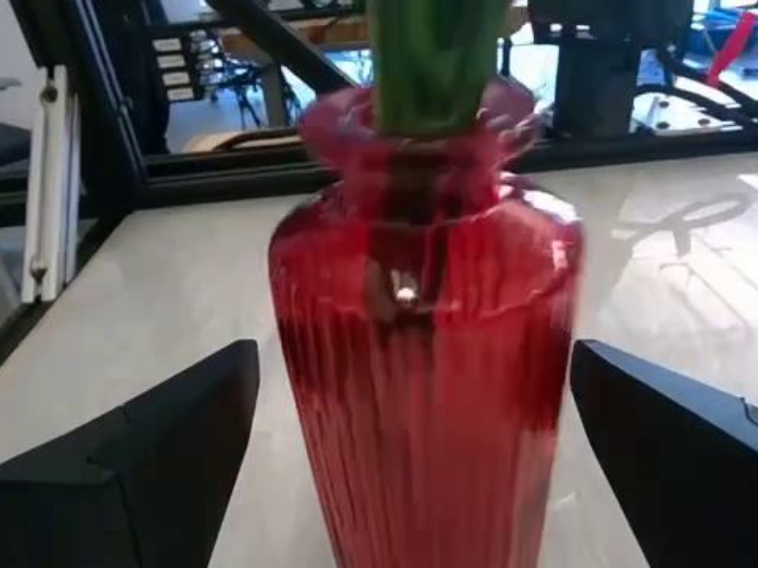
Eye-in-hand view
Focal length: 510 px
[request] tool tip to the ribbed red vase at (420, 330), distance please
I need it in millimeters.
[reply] 40
